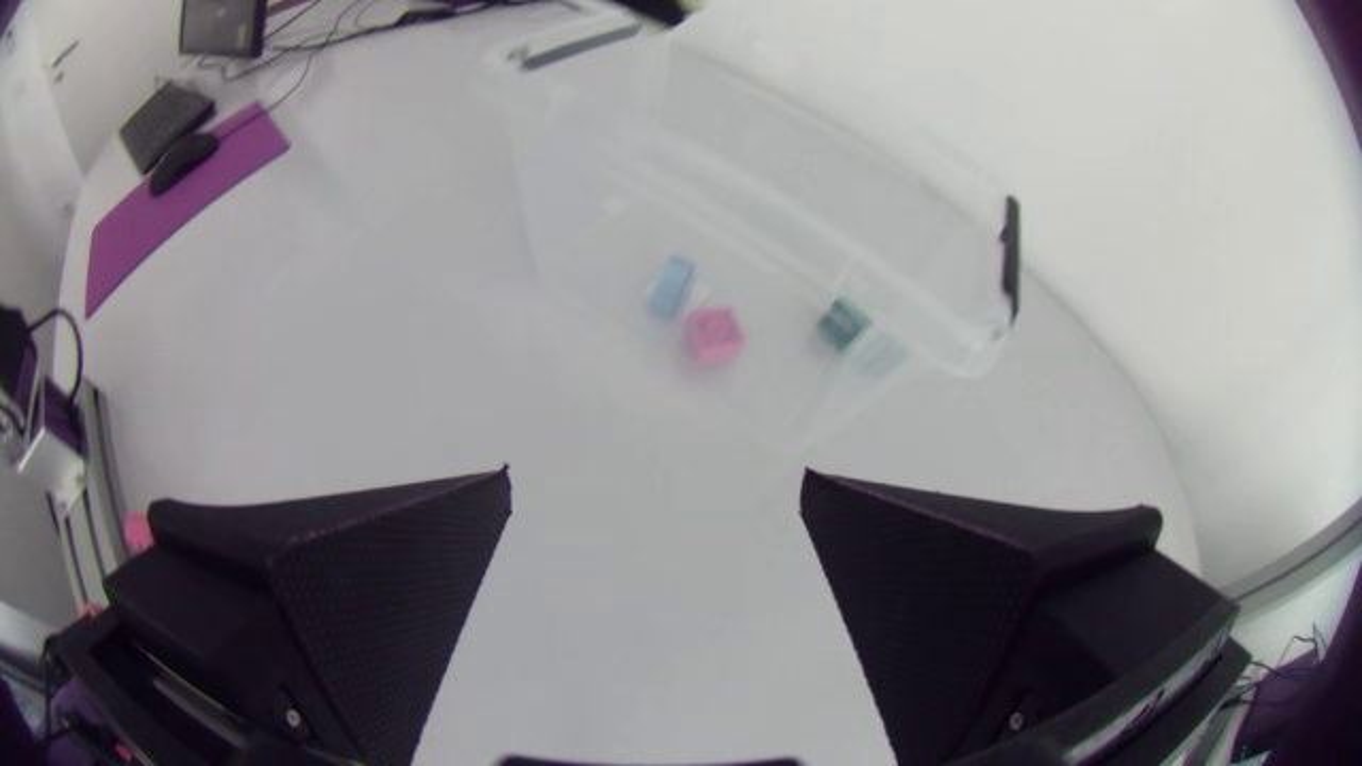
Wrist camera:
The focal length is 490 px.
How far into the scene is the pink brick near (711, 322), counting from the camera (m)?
0.347 m
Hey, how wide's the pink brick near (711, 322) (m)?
0.039 m
